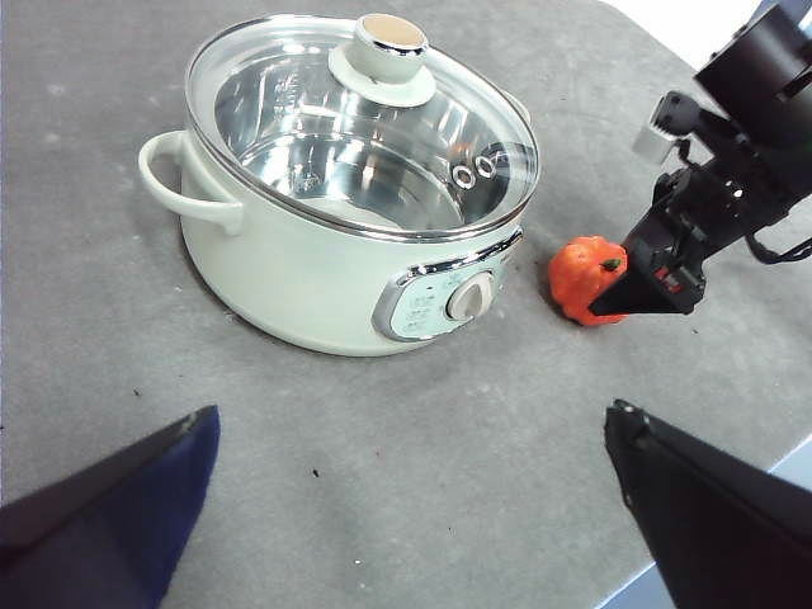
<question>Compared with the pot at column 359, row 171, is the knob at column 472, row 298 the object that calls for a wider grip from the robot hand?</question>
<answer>no</answer>
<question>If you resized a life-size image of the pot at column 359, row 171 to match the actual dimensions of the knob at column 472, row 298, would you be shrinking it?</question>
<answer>yes</answer>
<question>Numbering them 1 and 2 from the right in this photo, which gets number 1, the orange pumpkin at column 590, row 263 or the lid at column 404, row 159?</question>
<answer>the orange pumpkin</answer>
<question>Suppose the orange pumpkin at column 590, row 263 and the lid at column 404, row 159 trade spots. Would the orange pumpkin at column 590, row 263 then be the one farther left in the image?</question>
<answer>yes</answer>
